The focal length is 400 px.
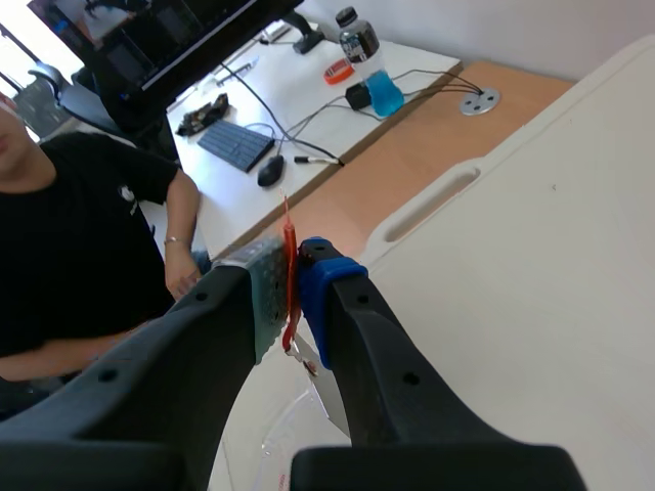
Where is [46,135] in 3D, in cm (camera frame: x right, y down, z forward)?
(-208.0, -78.3, 286.6)

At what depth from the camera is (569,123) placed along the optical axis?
1.090 ft

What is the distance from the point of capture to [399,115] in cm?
86.8

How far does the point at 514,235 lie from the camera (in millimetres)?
297

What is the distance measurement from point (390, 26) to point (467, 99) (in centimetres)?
43.5

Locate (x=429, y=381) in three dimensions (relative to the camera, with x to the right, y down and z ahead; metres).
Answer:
(0.016, 0.022, 0.065)

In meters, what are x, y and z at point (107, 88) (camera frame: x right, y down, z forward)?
(-0.627, -0.432, 1.102)

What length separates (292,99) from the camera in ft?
3.878

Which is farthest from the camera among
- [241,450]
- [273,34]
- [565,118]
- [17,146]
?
[273,34]

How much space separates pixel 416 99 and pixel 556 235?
665 millimetres

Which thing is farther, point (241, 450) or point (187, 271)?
point (187, 271)

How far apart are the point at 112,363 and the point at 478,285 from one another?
0.858 feet

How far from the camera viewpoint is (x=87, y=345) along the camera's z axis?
2.821 feet

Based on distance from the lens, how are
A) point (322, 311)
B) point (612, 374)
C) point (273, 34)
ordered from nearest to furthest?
point (322, 311)
point (612, 374)
point (273, 34)

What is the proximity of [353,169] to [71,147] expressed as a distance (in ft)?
2.092

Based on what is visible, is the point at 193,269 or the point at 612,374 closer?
the point at 612,374

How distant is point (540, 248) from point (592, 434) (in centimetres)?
12.3

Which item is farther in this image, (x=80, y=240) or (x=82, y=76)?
(x=82, y=76)

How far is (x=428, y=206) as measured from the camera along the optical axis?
0.367m

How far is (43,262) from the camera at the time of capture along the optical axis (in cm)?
79.9

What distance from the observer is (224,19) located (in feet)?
3.642

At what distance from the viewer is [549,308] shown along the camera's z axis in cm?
25.4

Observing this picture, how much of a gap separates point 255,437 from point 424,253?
0.194m
